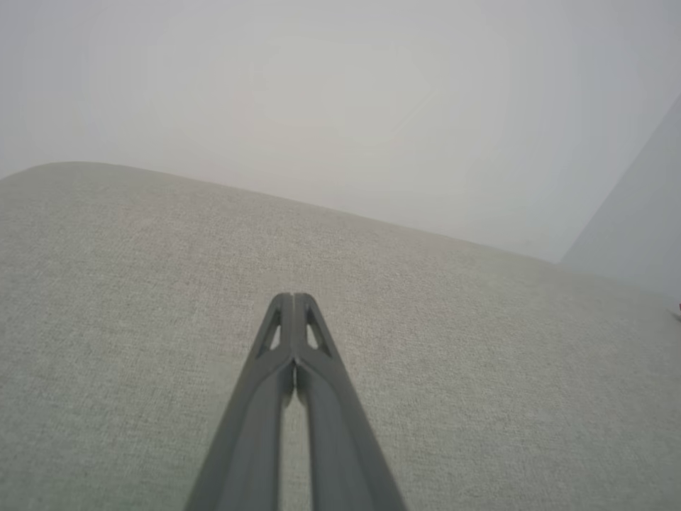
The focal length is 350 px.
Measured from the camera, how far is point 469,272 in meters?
0.381

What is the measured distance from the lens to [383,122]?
24.05 inches

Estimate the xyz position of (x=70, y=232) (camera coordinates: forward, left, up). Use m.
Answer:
(0.282, 0.241, 0.020)

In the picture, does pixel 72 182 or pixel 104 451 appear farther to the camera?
pixel 72 182

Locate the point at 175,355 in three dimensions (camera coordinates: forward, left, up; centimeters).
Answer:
(21.0, 10.3, -6.4)

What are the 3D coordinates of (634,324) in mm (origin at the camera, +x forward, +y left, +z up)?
(377, -295, -70)

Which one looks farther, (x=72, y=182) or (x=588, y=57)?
(x=588, y=57)

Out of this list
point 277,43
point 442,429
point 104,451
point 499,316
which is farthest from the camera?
point 277,43

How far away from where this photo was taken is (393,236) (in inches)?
16.27

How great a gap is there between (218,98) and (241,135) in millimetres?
70

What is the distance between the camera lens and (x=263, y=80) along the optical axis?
1.790 feet

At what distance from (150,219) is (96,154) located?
0.373 meters

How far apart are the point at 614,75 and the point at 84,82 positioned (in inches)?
34.82

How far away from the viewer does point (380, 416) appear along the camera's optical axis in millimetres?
220

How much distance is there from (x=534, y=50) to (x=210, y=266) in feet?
2.011

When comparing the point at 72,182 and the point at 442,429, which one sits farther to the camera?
the point at 72,182

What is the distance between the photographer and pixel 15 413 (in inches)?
6.21

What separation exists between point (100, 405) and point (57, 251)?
15.5 cm

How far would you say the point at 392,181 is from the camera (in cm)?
67.6

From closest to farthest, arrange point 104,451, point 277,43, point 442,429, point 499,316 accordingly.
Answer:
point 104,451, point 442,429, point 499,316, point 277,43

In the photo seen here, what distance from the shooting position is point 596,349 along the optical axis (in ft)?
1.057

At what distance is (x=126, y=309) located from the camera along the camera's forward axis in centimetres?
22.6

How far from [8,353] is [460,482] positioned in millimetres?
270
